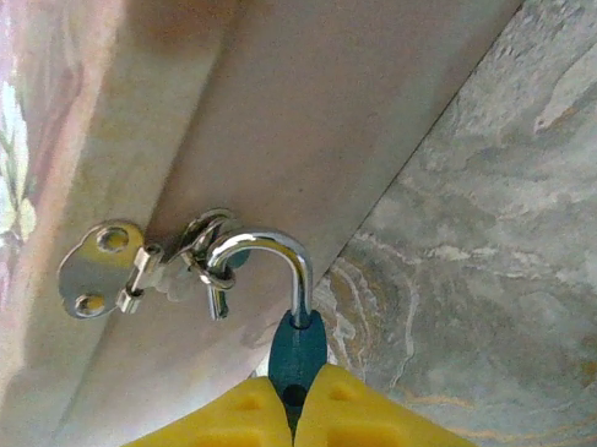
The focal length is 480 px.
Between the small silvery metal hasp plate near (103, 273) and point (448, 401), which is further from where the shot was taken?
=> Point (448, 401).
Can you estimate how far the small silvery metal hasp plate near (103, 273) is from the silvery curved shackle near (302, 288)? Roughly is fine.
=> 4 centimeters.
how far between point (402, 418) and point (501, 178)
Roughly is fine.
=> 6 centimeters.
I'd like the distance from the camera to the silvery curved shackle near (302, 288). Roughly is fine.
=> 10 centimeters.
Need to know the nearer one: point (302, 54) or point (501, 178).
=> Point (302, 54).
